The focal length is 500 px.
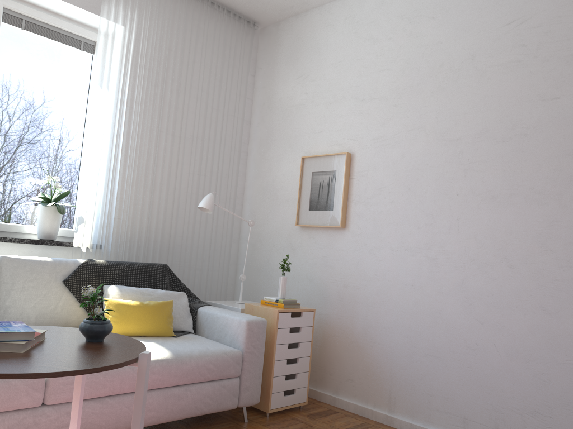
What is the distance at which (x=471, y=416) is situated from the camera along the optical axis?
2685mm

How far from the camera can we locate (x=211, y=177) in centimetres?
387

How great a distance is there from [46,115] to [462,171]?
8.84 feet

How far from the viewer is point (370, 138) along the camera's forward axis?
336 cm

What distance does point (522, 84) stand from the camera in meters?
2.69

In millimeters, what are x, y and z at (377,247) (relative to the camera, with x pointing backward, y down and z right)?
(-3221, 160, 594)

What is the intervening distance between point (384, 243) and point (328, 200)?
1.77 feet

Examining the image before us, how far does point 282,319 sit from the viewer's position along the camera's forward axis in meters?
3.02

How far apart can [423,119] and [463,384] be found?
158 centimetres

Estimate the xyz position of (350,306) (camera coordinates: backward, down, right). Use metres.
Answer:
(-3.32, 0.56, 0.43)

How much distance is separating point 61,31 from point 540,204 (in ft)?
10.4

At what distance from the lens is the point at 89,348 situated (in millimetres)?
1381

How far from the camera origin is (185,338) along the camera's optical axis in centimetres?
277

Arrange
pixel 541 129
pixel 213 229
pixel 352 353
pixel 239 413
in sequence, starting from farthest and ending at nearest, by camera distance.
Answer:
pixel 213 229, pixel 352 353, pixel 239 413, pixel 541 129

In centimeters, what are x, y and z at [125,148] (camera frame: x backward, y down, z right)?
(-336, -50, -109)

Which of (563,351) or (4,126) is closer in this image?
(563,351)

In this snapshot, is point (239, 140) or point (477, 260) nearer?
point (477, 260)

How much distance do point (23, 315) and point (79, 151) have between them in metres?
1.31

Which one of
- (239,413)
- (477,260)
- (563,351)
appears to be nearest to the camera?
(563,351)

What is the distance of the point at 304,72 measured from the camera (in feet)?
12.7

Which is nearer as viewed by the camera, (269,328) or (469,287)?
(469,287)

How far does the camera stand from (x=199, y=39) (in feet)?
12.4

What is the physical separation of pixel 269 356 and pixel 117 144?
1712 millimetres
